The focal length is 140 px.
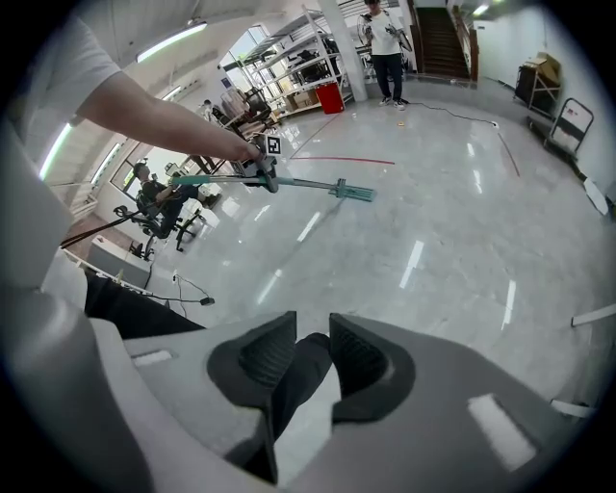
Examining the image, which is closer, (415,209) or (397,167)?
(415,209)

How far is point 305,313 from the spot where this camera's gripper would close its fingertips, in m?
0.668

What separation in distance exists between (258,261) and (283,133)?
2258mm

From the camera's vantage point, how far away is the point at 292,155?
1.505 metres

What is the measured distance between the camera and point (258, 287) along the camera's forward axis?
886 mm

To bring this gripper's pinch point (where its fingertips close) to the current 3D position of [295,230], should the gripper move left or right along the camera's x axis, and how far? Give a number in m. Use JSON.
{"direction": "left", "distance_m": 0.104}

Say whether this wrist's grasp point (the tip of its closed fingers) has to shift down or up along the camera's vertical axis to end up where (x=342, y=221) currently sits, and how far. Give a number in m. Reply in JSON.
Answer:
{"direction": "up", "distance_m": 0.203}

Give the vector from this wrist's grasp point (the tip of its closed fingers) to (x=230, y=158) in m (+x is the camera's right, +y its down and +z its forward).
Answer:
(-0.213, -0.290, 0.219)

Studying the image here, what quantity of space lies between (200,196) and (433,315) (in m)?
2.238

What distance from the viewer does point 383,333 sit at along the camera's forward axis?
0.072 meters

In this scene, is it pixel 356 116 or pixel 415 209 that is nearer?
pixel 415 209

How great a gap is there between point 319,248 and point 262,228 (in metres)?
0.542

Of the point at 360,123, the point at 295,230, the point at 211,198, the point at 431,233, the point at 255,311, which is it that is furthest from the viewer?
the point at 211,198

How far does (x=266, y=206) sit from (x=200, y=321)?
1.137 m

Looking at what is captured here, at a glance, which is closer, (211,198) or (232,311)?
(232,311)

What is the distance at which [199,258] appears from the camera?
4.338ft

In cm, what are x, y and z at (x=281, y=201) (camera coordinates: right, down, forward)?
(-25.9, -37.8, 117.9)

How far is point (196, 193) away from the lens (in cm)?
134.3

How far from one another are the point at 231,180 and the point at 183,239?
2218 mm

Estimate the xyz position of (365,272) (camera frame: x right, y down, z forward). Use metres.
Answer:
(0.264, 0.128, 0.690)

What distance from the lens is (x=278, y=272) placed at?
87.8 cm

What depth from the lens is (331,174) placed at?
1099mm

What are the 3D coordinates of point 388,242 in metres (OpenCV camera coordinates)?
(0.399, -0.022, 0.708)

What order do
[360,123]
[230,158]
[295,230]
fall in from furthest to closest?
[360,123] > [295,230] > [230,158]

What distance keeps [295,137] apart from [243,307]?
2.150 metres

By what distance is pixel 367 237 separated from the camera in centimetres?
76.5

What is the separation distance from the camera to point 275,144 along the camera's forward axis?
37.5cm
